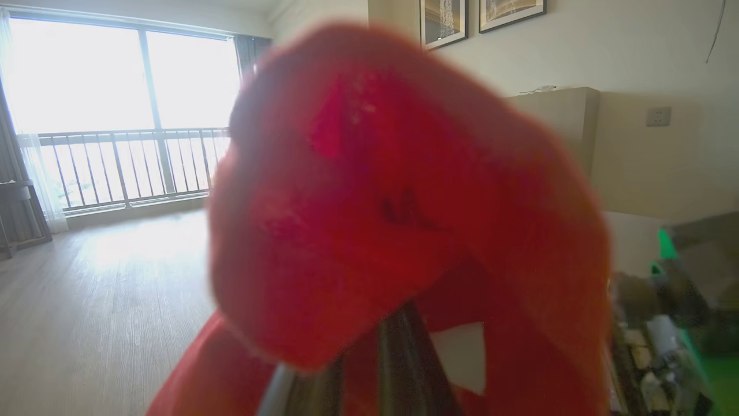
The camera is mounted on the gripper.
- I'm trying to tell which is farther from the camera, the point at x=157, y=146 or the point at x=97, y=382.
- the point at x=157, y=146
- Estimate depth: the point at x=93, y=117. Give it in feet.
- The point at x=93, y=117 sits about 8.8 feet away.
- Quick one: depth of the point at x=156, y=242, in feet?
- 6.9 feet.
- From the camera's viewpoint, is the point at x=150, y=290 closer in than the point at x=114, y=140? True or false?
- True
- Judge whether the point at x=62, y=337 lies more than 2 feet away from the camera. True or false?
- True
